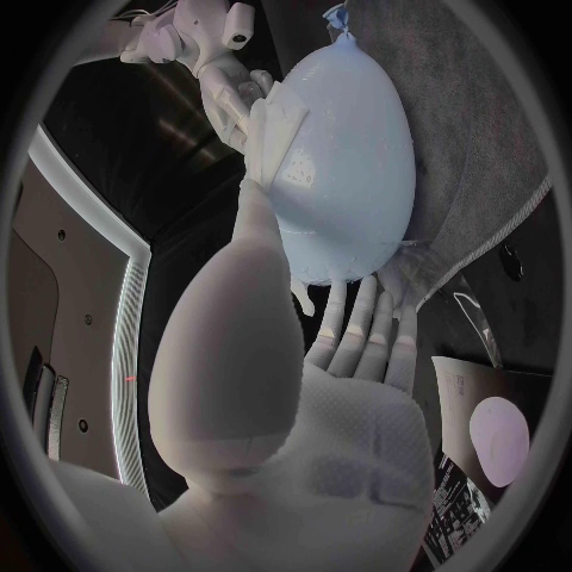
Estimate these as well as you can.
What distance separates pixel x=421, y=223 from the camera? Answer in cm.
13.5 cm
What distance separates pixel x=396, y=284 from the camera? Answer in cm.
21.1 cm
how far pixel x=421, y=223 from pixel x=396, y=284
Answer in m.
0.093 m
